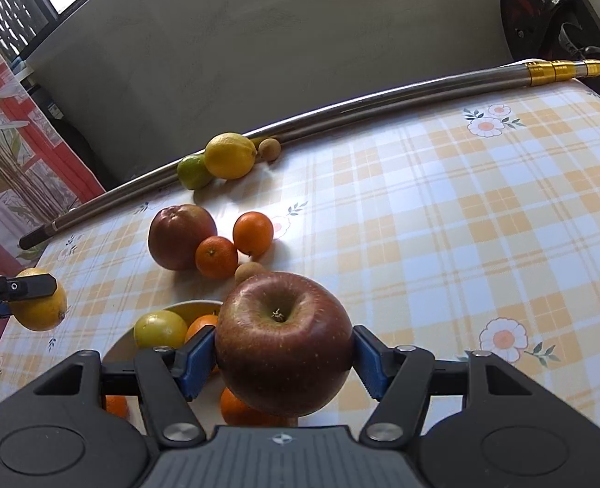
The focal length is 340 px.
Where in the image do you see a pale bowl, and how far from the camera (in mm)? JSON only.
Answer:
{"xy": [123, 347], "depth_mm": 260}

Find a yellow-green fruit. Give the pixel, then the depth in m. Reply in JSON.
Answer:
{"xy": [161, 330], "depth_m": 0.230}

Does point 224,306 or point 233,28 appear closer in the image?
point 224,306

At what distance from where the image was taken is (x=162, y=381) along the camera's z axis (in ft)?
0.25

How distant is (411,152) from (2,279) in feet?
1.23

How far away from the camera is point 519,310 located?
18.4 centimetres

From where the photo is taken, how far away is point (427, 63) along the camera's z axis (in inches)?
47.69

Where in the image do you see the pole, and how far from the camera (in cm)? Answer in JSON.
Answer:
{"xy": [377, 105], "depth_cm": 37.8}

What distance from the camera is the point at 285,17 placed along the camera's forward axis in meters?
1.12

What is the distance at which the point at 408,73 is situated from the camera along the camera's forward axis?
4.128ft

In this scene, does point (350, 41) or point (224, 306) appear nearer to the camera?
point (224, 306)

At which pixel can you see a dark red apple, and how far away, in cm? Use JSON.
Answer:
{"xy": [283, 342], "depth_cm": 11.2}

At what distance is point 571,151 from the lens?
23.9 centimetres

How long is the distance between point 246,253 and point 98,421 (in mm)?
244

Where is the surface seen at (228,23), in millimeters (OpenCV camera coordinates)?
(-268, -863, 1138)

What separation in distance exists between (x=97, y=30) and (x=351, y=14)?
1.07 m

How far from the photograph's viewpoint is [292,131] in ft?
1.35

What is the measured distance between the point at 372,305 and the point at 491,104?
0.910 feet

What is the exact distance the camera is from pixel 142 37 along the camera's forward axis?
1.16 meters

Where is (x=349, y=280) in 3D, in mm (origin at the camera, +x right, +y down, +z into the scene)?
(37, 27, 254)

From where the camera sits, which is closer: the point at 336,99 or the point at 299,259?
the point at 299,259
